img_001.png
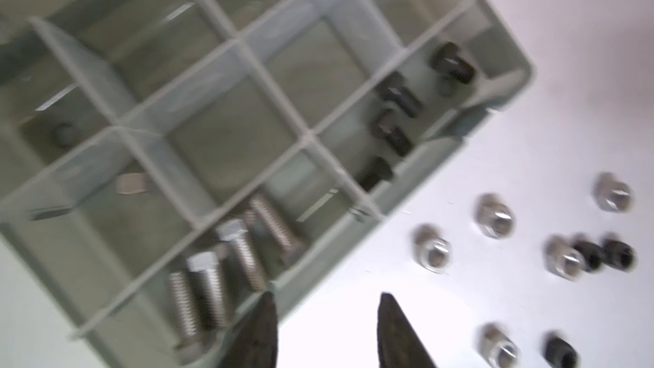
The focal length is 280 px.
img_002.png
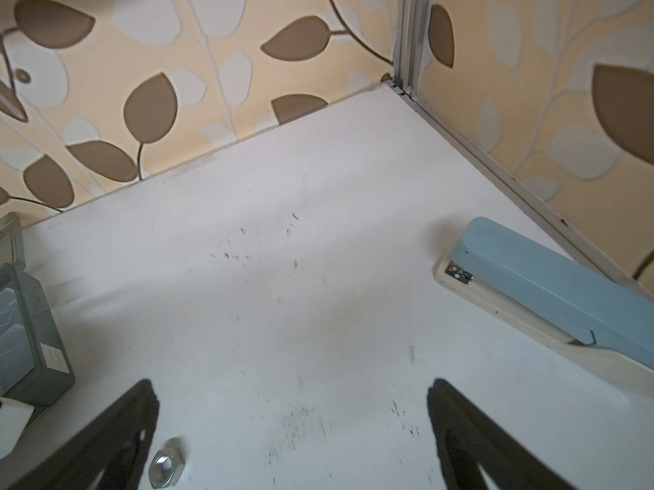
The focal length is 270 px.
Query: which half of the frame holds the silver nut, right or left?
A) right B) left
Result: B
